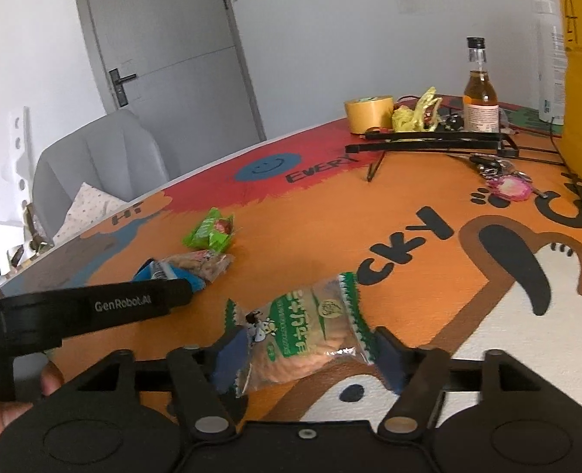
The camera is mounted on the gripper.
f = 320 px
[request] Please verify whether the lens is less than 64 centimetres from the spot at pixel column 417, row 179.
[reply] yes
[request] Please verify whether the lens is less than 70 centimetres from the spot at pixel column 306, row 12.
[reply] no
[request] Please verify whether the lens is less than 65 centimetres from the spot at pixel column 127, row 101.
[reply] no
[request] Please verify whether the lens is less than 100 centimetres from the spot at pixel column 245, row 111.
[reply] no
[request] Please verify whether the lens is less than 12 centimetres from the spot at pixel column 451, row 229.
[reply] no
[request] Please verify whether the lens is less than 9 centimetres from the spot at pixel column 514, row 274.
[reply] no
